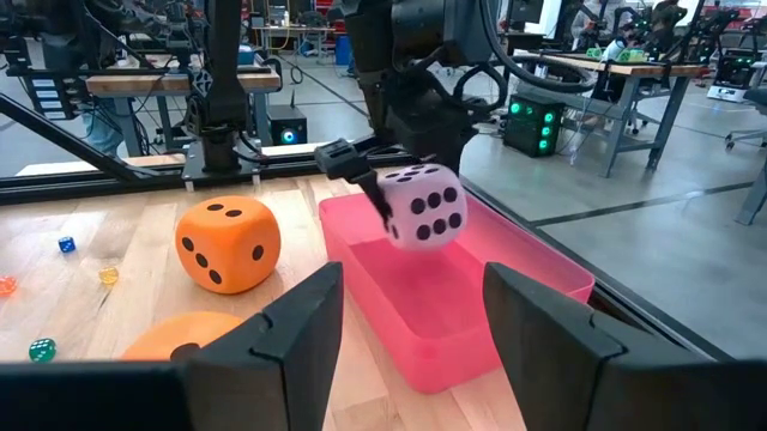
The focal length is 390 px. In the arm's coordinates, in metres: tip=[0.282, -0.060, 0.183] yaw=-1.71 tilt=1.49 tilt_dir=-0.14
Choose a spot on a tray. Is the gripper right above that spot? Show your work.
Tray: at (444, 287)
Where the gripper would land: below the picture
Gap right in the picture ~ 0.061 m
Gap up in the picture ~ 0.263 m
Picture right, in the arm's axes = (cos(yaw), sin(yaw)) = (cos(-1.71), sin(-1.71)) = (-0.139, -0.990)
Picture up, in the arm's axes = (-sin(yaw), cos(yaw)) = (0.990, -0.139)
Move = gap right * picture right + gap up * picture up = 0.061 * (-0.139, -0.990) + 0.263 * (0.990, -0.139) = (0.252, -0.097) m
New position = tip + move = (0.282, -0.060) + (0.252, -0.097) = (0.534, -0.157) m
Distance to move = sqrt(0.252**2 + (-0.097)**2) = 0.270 m
Lined up (within 0.02 m)? 0.270 >= 0.02, so no
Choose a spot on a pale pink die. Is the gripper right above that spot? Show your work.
Pale pink die: at (422, 204)
Where the gripper would land: below the picture
Gap right in the picture ~ 0.031 m
Gap up in the picture ~ 0.258 m
Picture right, in the arm's axes = (cos(yaw), sin(yaw)) = (cos(-1.71), sin(-1.71)) = (-0.139, -0.990)
Picture up, in the arm's axes = (-sin(yaw), cos(yaw)) = (0.990, -0.139)
Move = gap right * picture right + gap up * picture up = 0.031 * (-0.139, -0.990) + 0.258 * (0.990, -0.139) = (0.251, -0.067) m
New position = tip + move = (0.282, -0.060) + (0.251, -0.067) = (0.533, -0.127) m
Distance to move = sqrt(0.251**2 + (-0.067)**2) = 0.260 m
Lined up (within 0.02 m)? 0.260 >= 0.02, so no
